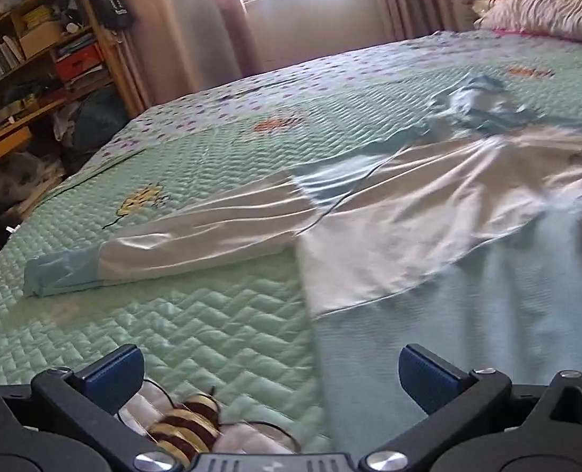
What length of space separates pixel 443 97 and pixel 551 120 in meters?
0.219

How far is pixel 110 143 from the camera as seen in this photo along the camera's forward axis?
3.697 ft

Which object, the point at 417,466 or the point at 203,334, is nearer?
the point at 417,466

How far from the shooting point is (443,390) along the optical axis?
0.343 feet

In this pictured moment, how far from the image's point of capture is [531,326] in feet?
0.657

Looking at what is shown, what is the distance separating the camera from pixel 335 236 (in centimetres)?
34.2

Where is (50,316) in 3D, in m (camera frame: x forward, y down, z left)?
(0.366, 0.085, 0.259)

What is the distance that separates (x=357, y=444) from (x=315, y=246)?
0.185 meters

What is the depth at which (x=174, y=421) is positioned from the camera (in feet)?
0.714

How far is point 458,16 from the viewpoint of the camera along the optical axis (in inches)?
79.03

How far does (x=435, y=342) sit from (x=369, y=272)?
0.084 meters

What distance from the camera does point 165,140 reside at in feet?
3.137

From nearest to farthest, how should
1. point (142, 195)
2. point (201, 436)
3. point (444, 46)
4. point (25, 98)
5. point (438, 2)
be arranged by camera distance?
point (201, 436) → point (142, 195) → point (444, 46) → point (25, 98) → point (438, 2)

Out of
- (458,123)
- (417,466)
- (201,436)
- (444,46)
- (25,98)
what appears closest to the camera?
(417,466)

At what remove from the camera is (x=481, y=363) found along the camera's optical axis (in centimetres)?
19.2

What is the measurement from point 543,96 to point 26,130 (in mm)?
1958

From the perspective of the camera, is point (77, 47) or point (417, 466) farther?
point (77, 47)

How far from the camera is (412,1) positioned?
2.070 meters

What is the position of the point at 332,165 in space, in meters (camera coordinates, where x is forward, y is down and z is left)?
(0.492, -0.089, -0.053)

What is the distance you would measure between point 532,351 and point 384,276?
0.120 m

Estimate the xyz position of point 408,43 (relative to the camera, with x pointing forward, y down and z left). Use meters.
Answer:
(1.407, -0.774, -0.475)

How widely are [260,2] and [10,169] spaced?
5.707ft

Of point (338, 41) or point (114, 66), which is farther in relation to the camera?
point (338, 41)
